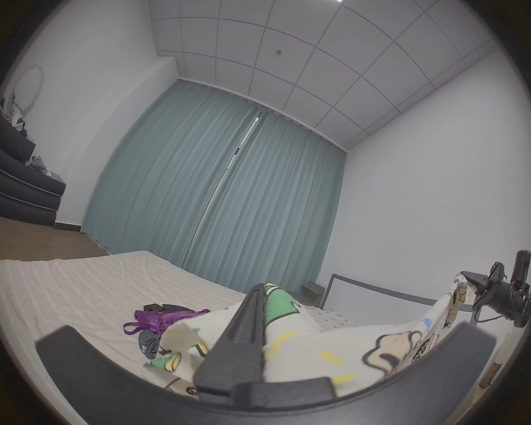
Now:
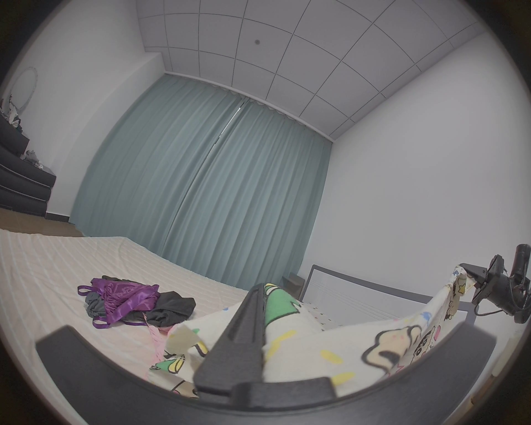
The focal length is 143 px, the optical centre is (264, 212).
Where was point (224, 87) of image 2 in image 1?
[241, 95]
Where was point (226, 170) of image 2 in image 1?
[248, 181]
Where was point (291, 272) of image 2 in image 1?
[309, 280]
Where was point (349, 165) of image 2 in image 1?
[366, 178]
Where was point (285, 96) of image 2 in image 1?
[303, 107]
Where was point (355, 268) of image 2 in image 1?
[375, 278]
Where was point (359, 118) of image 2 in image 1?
[373, 131]
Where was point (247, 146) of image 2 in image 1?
[267, 157]
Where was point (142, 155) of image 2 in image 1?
[159, 163]
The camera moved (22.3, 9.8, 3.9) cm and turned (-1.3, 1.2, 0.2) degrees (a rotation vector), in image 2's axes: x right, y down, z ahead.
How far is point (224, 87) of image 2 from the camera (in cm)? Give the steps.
Same point in image 1: (241, 95)
Lens distortion: too large to triangulate
Depth ~ 179.7 cm
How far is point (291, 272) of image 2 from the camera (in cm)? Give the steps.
Same point in image 1: (309, 280)
Lens distortion: too large to triangulate
Depth ~ 175.4 cm
